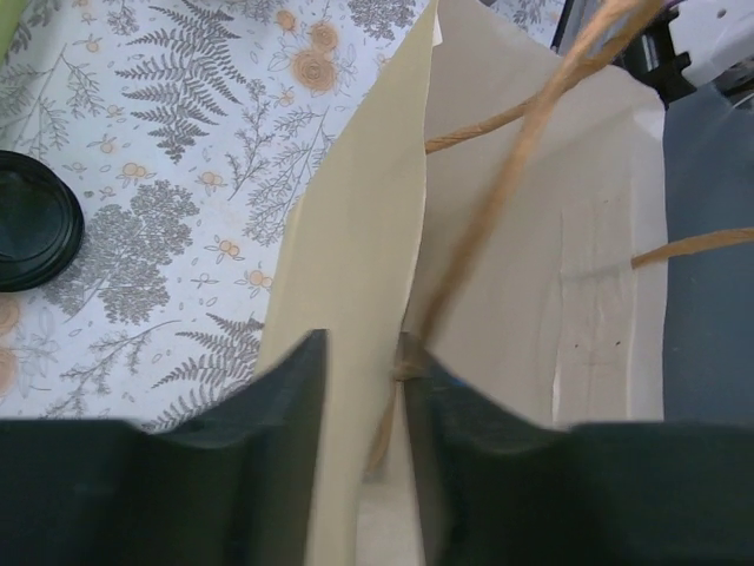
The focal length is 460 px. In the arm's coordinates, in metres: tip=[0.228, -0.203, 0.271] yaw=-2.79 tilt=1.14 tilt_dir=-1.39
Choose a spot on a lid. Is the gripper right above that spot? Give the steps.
Lid: at (40, 211)
Going straight down, the gripper lands at: (257, 373)
Offset right in the picture ≈ -0.160 m
Offset up in the picture ≈ 0.104 m
Picture right, in the arm's axes = (cos(yaw), sin(yaw)) = (cos(-2.79), sin(-2.79)) = (-0.939, -0.344)
Picture up, in the arm's axes = (-sin(yaw), cos(yaw)) = (0.344, -0.939)
Move = offset right * picture right + offset up * picture up = -0.160 * (-0.939, -0.344) + 0.104 * (0.344, -0.939) = (0.186, -0.043) m
Target = tip + move = (0.228, -0.203) + (0.186, -0.043) = (0.414, -0.246) m
Distance to move = sqrt(0.186^2 + (-0.043)^2) = 0.191 m
Lined up (within 0.02 m)? 0.191 >= 0.02, so no
